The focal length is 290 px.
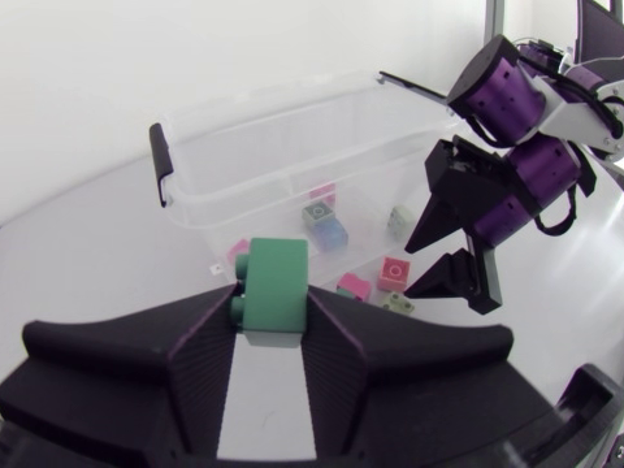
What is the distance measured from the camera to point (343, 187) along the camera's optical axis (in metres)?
0.219

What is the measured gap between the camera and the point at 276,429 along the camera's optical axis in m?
0.217

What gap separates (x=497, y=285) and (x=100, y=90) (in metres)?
0.666

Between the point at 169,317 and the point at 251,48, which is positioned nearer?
the point at 169,317

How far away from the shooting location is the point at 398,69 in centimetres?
82.3

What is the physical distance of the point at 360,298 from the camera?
11.06 inches

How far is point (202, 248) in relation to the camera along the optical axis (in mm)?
364

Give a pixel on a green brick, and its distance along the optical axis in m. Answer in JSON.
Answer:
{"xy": [277, 273], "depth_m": 0.093}

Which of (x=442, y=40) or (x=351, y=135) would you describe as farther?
(x=442, y=40)

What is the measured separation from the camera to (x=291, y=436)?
0.214m

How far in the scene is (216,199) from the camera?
0.513 feet

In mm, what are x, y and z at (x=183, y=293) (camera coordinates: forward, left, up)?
(316, 147, -71)

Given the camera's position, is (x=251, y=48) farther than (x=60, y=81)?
Yes

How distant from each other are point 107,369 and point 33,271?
50.3 centimetres

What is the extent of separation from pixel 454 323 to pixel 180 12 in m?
0.670

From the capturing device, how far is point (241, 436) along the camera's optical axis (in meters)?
0.210

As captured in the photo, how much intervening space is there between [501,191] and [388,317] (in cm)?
17.8

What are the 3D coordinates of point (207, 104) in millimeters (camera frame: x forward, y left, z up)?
(279, 109, 139)
